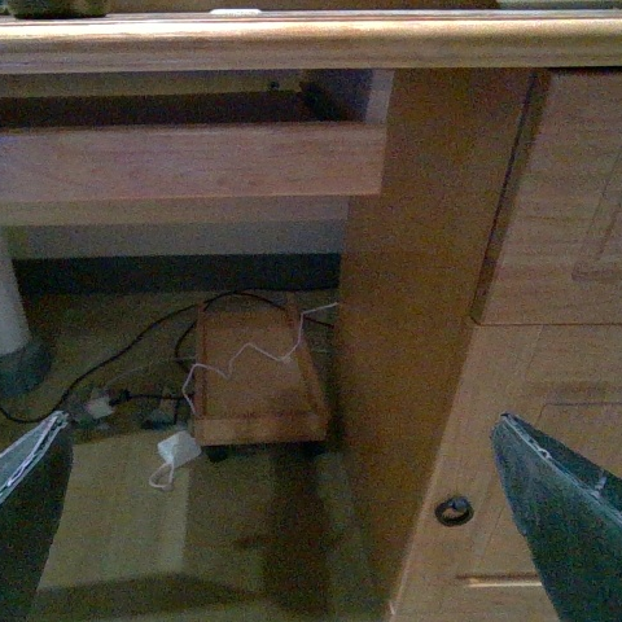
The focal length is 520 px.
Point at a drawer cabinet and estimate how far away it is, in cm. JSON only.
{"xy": [561, 389], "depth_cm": 47.2}
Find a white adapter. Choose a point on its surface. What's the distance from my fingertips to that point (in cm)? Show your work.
Where the fingertips would meet: pixel (276, 433), depth ≈ 10.0 cm
White adapter: pixel (172, 450), depth ≈ 96.6 cm
Ahead = object depth - fingertip depth = 96.6 - 10.0 = 86.6 cm
Right of the fingertips ≈ -12.6 cm
Down from the fingertips ≈ 22.7 cm
Distance = √(ahead² + right² + down²) = √(86.6² + (-12.6)² + 22.7²) = 90.4 cm
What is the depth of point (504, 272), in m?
0.409
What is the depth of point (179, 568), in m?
0.805
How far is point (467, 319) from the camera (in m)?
0.452
